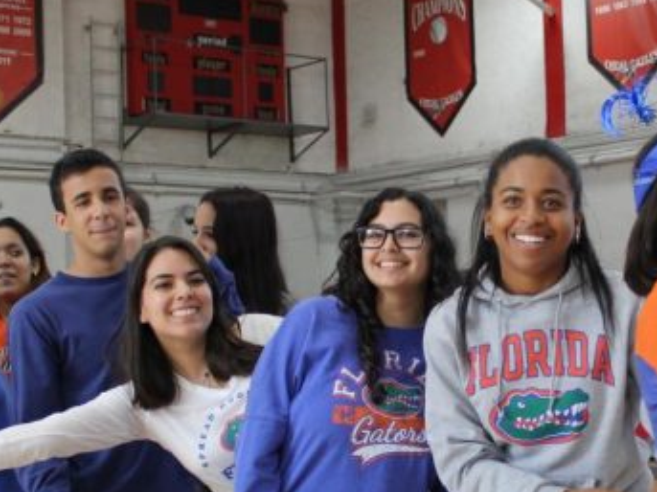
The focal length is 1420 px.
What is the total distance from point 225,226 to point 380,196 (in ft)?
3.30

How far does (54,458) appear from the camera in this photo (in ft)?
10.1

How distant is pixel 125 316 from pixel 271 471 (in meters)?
0.67

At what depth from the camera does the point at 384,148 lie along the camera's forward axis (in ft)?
60.1

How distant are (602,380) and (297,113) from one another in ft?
53.2

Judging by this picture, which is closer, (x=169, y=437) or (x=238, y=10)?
(x=169, y=437)

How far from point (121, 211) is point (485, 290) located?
118 centimetres

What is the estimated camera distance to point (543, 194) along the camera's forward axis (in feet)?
8.56

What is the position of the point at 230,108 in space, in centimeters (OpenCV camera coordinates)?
(-118, -167, 1781)

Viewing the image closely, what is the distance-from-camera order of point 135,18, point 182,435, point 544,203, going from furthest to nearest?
point 135,18
point 182,435
point 544,203

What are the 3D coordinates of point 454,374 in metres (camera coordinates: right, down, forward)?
(0.23, 0.23, 2.59)

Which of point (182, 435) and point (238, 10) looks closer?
point (182, 435)

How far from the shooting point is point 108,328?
3.41 metres

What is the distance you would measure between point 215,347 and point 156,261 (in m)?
0.23

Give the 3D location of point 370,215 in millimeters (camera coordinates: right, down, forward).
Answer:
(86, -61, 2876)

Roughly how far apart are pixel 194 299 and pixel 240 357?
17 cm

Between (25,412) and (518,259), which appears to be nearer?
(518,259)

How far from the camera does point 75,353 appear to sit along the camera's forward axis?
11.1 ft

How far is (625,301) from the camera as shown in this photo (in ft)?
8.45

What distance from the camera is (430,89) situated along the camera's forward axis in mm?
17733

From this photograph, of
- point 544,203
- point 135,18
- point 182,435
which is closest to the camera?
point 544,203

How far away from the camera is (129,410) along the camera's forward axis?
10.3 feet

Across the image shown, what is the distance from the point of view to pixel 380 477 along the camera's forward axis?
8.81 feet
